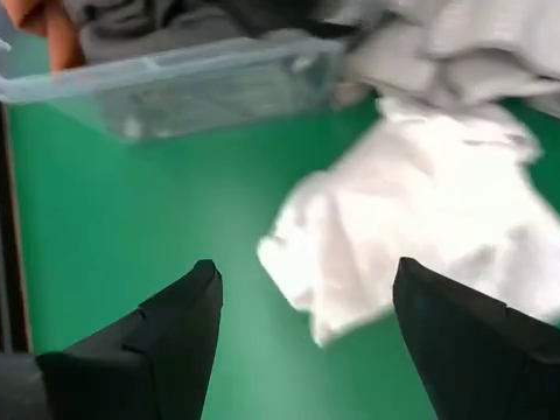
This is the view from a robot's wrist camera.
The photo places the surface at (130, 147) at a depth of 397 mm.
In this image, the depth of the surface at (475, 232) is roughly 302 mm.
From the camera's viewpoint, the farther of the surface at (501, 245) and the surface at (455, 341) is the surface at (501, 245).
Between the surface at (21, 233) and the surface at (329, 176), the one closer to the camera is the surface at (329, 176).
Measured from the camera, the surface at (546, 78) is 294 mm away.
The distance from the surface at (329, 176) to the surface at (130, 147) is 218 mm.
